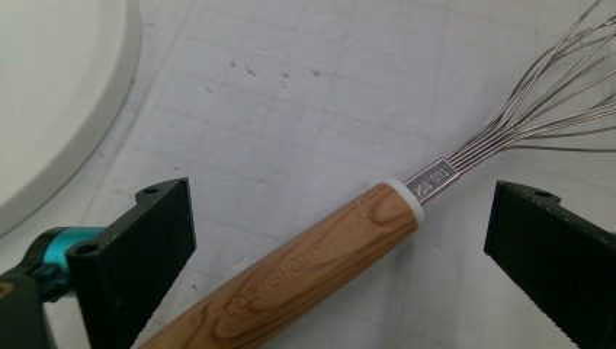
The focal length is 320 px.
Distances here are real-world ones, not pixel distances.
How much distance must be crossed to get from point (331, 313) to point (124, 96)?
0.12m

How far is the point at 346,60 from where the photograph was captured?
15.2cm

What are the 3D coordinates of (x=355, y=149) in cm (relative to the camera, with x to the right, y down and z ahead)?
(2.0, -1.1, 13.6)

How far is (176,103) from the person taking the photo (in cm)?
13.9

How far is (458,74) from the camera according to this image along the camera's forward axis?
0.501 ft

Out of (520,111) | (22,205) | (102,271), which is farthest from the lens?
(520,111)

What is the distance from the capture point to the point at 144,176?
12.7 centimetres

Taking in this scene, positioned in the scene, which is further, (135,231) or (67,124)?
(67,124)

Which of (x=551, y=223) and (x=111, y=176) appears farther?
(x=111, y=176)

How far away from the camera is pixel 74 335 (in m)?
0.10

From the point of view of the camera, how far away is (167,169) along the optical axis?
5.05 inches

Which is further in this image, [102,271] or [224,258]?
[224,258]

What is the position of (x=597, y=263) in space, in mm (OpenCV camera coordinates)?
(58, 18, 63)

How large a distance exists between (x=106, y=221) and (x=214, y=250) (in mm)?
43

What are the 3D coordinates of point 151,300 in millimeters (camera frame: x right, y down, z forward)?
(-36, 29, 73)

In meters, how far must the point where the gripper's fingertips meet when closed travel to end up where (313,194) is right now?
0.02

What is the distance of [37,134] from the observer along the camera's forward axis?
11.9cm

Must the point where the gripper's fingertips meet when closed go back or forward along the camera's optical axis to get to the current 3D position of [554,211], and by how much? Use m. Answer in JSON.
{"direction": "back", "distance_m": 0.040}

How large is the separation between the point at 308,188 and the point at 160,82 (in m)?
0.08

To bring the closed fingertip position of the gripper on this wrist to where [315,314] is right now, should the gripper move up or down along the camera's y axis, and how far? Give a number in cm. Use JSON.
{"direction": "down", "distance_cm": 4.3}

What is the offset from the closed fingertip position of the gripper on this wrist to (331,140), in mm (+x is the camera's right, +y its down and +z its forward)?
(1, -22, 23)

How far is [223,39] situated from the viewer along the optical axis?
152mm

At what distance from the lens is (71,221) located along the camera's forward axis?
0.12m

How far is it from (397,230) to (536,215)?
39 mm

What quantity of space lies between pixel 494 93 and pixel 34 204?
0.660 feet

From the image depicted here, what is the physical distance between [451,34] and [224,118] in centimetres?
12.2

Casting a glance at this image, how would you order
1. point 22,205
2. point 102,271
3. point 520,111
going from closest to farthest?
point 102,271 → point 22,205 → point 520,111
